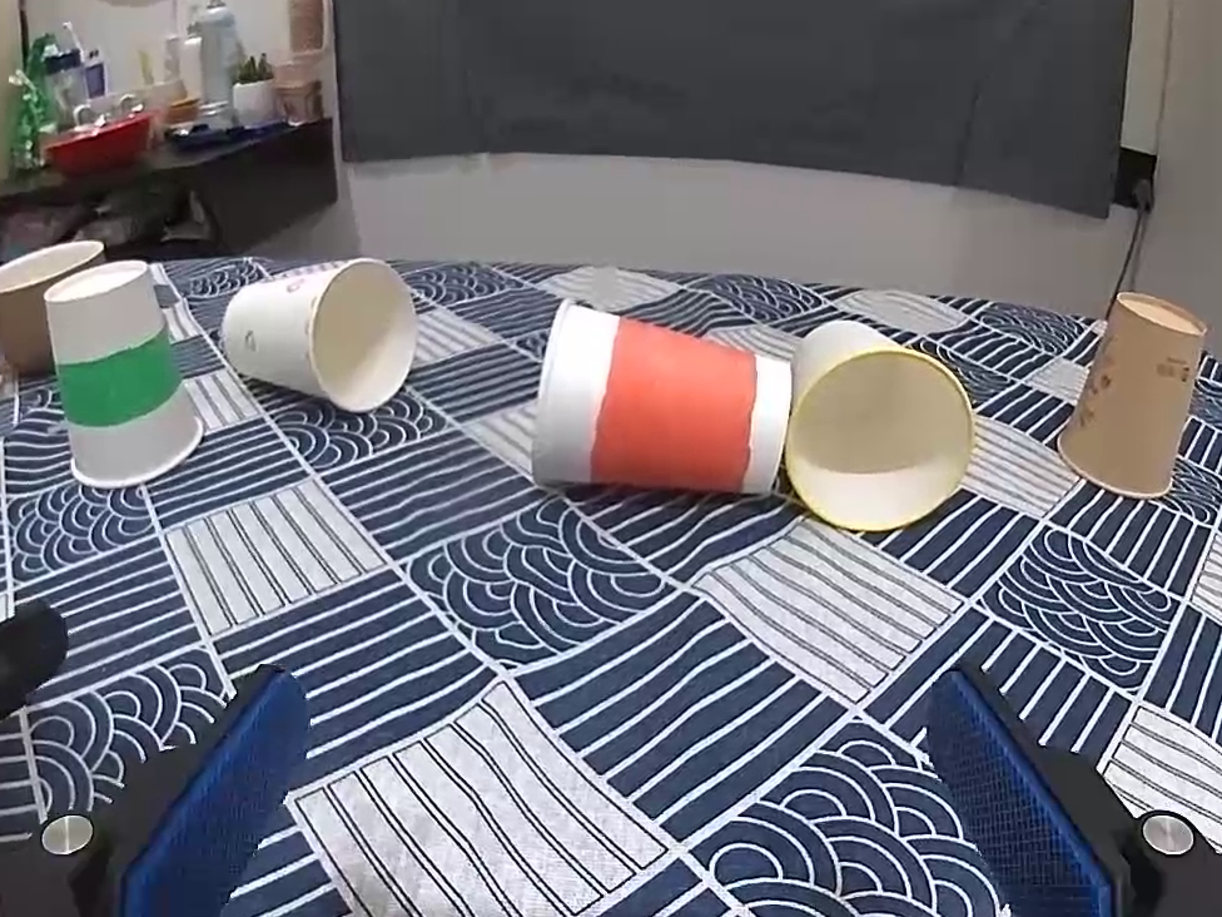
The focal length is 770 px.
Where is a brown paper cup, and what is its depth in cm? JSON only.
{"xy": [1127, 421], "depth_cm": 30.8}
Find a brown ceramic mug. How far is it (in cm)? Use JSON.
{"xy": [8, 308], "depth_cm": 37.1}
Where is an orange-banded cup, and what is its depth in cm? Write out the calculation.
Location: (641, 405)
Edge pixels: (540, 389), (784, 432)
Apparent size = sqrt((784 - 540)^2 + (432 - 389)^2) = 248 px
Actual size: about 9.0 cm
Depth = focal length * actual size / apparent size = 770 * 9.0 / 248 = 27.9 cm
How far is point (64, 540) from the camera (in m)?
0.271
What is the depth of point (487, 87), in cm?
98.6
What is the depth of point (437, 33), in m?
0.955
